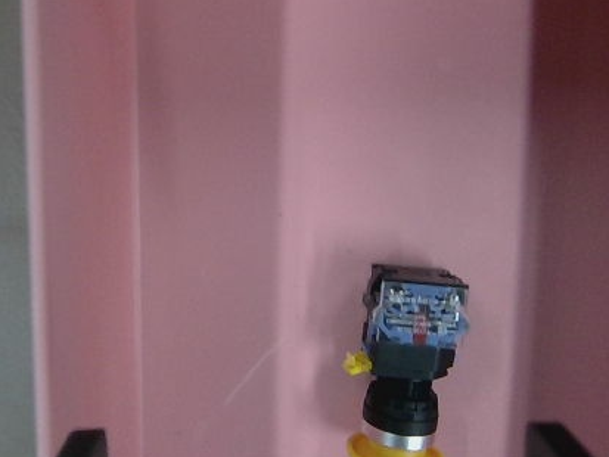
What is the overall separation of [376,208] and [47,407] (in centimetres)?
14.6

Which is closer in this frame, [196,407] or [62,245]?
[62,245]

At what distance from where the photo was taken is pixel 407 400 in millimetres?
262

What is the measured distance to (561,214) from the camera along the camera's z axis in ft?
0.927

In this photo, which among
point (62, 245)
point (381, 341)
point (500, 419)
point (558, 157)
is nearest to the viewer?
point (62, 245)

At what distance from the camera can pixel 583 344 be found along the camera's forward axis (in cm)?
29.4

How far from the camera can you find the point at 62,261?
19.3 centimetres

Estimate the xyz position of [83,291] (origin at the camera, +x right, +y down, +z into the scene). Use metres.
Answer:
(-0.071, 0.020, 0.216)

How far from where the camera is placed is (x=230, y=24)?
0.261m

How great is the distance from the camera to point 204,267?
278 millimetres

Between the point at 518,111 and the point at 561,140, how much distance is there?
21 millimetres

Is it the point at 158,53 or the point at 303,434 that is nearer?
the point at 158,53

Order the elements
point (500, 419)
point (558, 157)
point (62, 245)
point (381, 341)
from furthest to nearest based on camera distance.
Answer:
point (500, 419)
point (558, 157)
point (381, 341)
point (62, 245)

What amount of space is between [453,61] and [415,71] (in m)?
0.015

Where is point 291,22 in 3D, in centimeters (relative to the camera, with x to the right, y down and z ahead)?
(-0.5, -8.0, 26.2)

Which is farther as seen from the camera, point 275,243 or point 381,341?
point 275,243

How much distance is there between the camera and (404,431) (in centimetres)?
26.2

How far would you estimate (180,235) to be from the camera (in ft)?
0.902

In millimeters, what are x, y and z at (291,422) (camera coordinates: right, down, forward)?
(-6, 82, 293)

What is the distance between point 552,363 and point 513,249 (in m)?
0.052

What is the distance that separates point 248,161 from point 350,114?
0.145 feet

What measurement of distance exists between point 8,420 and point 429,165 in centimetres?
20.6

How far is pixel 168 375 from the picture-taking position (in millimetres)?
286
